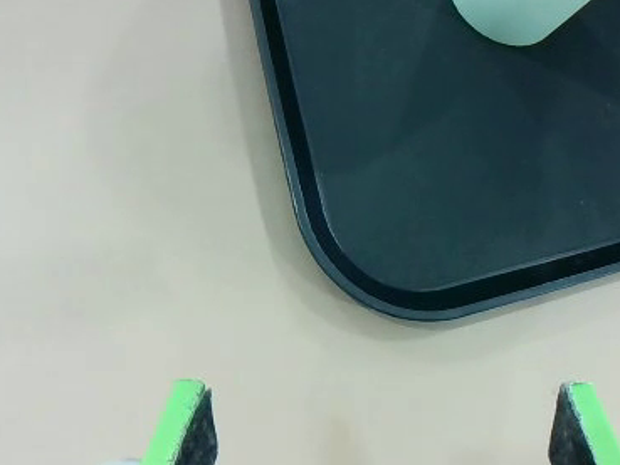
### Give the depth of point [528, 444] relative to the camera.
Around 266 mm.

### Find the depth of point [66, 146].
It's 270 mm away.

### ok so point [382, 42] and point [227, 393], which one is further away from the camera in this shot
The farther one is point [382, 42].

### Taking depth into account, what's the distance between point [227, 393] and point [394, 287]?
Roughly 88 mm.

### So how far away from us is point [115, 311] in this picture?
The camera is 258 mm from point [115, 311].

### What depth does the camera see point [288, 126] at?
272 mm or so.

### What's the distance between point [382, 42] and point [288, 126]?
Roughly 71 mm in a straight line.

